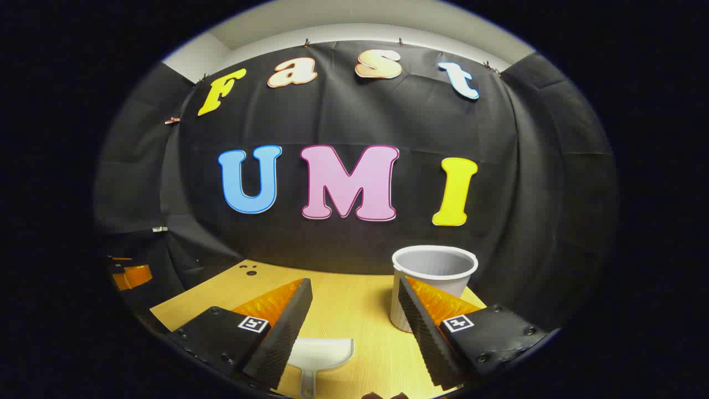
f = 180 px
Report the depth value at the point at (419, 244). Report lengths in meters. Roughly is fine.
I'd estimate 0.64 meters.
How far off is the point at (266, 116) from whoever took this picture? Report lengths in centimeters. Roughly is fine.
Approximately 58 centimeters.
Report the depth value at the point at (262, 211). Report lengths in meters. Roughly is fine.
0.65 meters.
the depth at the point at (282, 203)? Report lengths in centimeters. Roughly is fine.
Roughly 64 centimeters from the viewpoint.
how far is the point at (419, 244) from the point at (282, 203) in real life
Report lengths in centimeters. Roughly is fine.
~56 centimeters
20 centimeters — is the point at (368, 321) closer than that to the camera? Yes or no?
No
